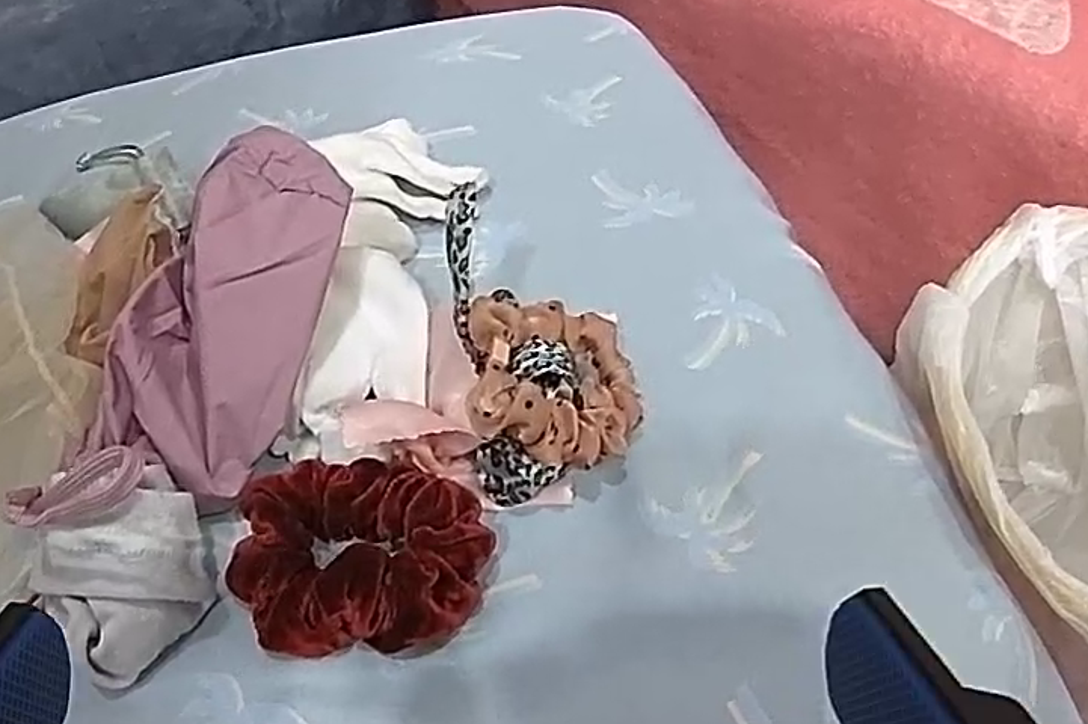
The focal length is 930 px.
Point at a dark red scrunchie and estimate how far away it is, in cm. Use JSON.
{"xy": [399, 585], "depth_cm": 27.3}
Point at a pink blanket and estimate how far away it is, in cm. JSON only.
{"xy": [943, 6], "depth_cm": 45.1}
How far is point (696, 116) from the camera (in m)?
0.47
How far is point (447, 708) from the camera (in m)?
0.26
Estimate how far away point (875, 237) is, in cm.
52.1
